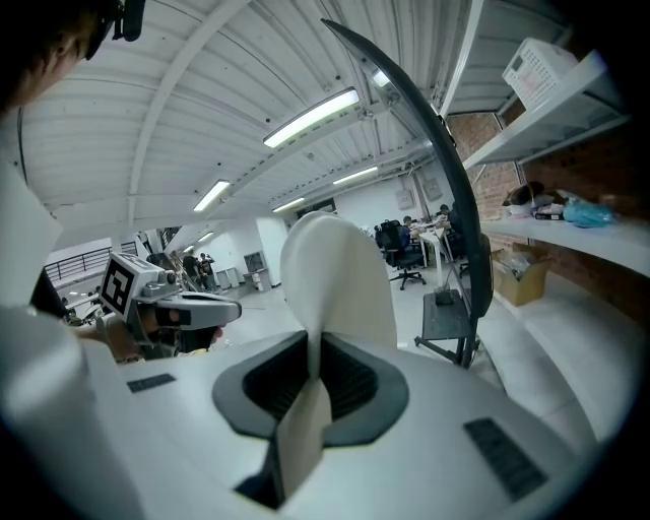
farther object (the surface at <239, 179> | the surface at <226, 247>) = The surface at <226, 247>.
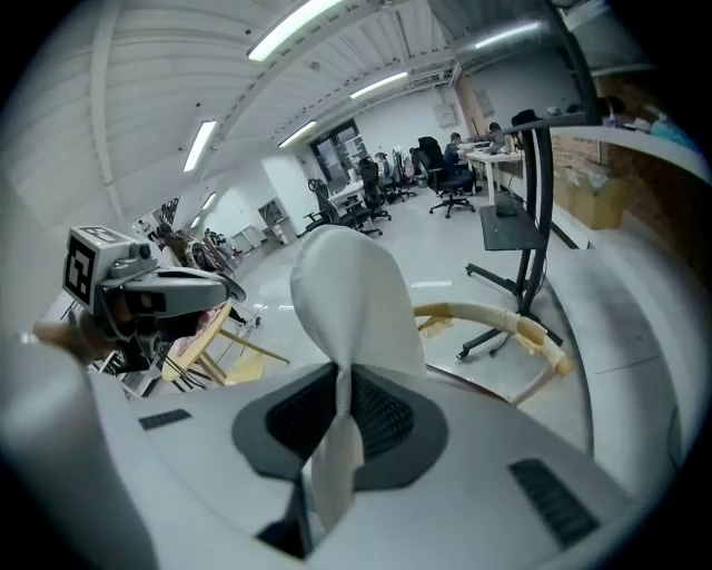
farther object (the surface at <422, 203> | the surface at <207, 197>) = The surface at <207, 197>.
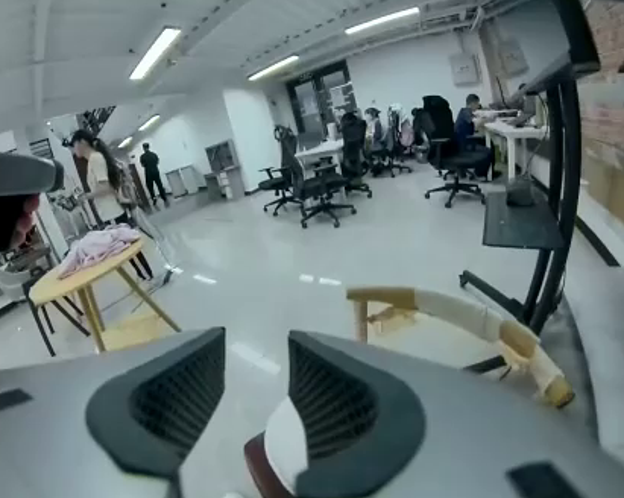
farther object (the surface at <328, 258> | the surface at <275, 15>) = The surface at <275, 15>.
